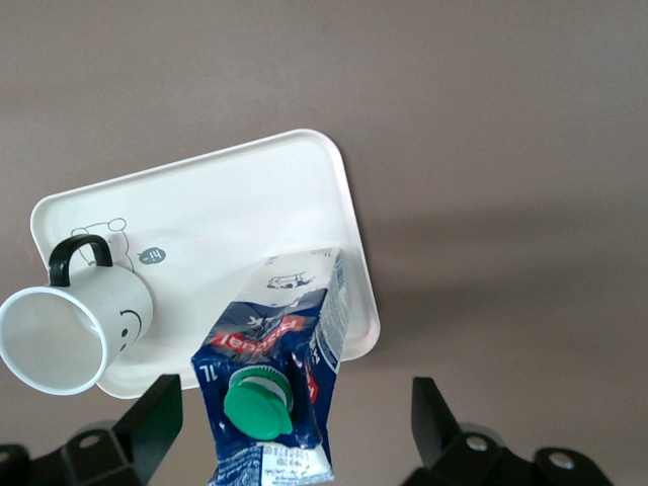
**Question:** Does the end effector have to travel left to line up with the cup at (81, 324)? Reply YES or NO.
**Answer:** YES

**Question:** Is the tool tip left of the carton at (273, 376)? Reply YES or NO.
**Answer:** NO

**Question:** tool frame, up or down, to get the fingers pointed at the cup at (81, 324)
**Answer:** down

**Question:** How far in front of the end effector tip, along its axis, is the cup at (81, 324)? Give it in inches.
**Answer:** 8.3 inches

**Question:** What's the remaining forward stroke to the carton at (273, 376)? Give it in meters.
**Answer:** 0.020 meters

